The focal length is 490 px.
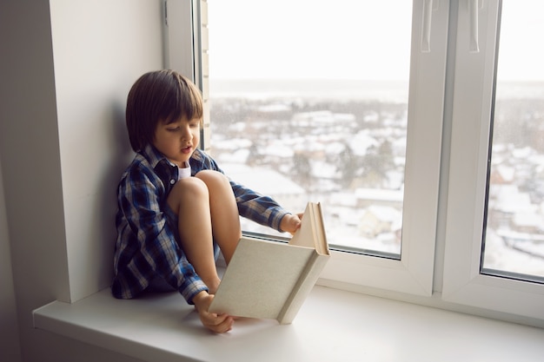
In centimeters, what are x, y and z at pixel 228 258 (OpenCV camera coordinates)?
(-9, 16, 102)

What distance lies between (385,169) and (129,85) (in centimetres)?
59

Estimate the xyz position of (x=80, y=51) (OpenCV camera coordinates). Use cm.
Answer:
(-38, -26, 97)

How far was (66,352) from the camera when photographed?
1.00 meters

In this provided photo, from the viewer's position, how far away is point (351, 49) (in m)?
1.02

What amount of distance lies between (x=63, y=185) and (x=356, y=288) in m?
0.64

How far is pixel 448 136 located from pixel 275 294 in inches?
17.4

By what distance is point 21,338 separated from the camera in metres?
1.09

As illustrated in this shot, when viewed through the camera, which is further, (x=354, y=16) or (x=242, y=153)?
(x=242, y=153)

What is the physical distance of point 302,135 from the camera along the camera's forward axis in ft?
3.65

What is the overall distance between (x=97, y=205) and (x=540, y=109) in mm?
874

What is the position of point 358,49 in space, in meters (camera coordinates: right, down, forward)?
(0.18, -0.27, 1.01)

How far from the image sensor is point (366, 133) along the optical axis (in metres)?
1.03

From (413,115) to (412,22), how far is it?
17 cm

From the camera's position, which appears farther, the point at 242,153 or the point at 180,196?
the point at 242,153

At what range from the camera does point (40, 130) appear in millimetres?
964

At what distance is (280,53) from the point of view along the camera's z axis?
3.63 ft

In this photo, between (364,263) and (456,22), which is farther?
(364,263)

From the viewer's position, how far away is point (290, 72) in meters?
1.10

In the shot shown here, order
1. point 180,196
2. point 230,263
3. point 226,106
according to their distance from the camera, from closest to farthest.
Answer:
point 230,263 → point 180,196 → point 226,106

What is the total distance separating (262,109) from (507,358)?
0.70 metres

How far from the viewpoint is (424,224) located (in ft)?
3.22

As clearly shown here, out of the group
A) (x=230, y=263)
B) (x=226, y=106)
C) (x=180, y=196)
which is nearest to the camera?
(x=230, y=263)
